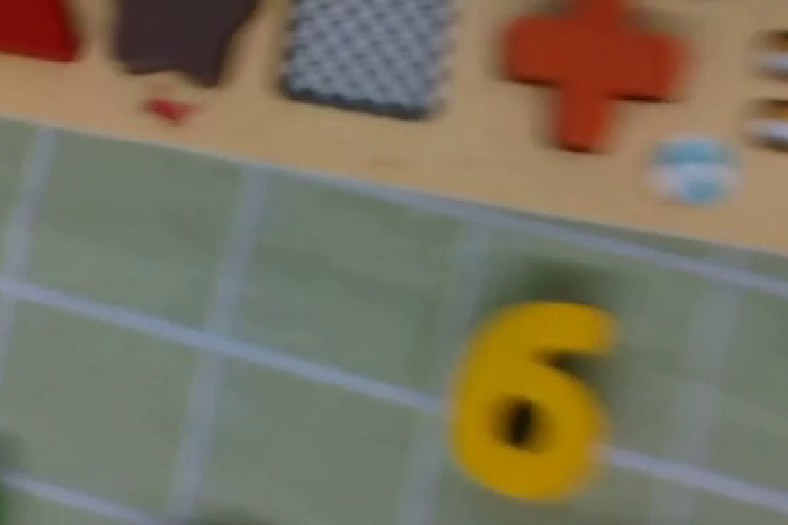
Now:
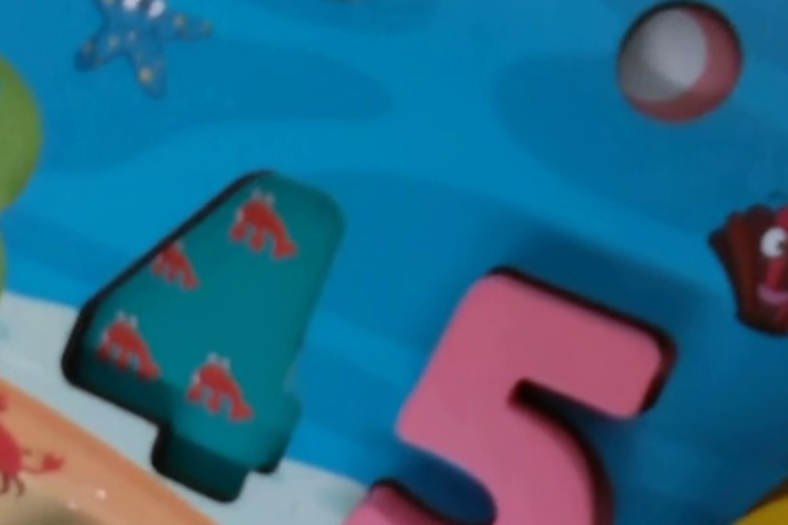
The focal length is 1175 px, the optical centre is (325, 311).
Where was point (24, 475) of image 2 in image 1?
out of view
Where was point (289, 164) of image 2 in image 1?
out of view
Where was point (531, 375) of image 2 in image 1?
out of view
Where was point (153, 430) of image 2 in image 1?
out of view
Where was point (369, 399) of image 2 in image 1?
out of view
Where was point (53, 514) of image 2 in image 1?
out of view
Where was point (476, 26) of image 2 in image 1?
out of view
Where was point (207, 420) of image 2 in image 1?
out of view
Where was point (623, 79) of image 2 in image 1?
out of view
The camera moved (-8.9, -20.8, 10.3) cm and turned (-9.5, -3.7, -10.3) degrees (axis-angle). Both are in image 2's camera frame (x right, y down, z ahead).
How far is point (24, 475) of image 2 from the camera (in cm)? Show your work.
Match in image 1: out of view, so can't triangulate
Depth ~ 12.4 cm
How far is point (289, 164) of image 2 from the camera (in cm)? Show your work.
Match in image 1: out of view, so can't triangulate
Depth ~ 11.4 cm
